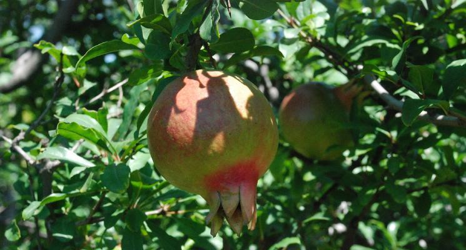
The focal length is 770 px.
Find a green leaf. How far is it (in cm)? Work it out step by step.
Position in the image: (104, 50)
Opposite edges: (76, 63), (137, 47)
Span in the image = √((137 - 76)² + (63 - 47)²) = 63 px
Real span ≈ 4.1 cm
Distance from the camera = focal length × real span / span in the image = 770 × 4.1 / 63 = 50.1 cm
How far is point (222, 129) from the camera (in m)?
0.434
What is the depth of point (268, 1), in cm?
47.9
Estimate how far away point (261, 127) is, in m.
0.445
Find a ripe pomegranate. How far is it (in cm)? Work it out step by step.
Position in the image: (214, 142)
Opposite edges: (191, 72), (240, 231)
Span in the image = √((240 - 191)² + (231 - 72)²) = 166 px
Real span ≈ 9.6 cm
Distance from the camera = focal length × real span / span in the image = 770 × 9.6 / 166 = 44.5 cm
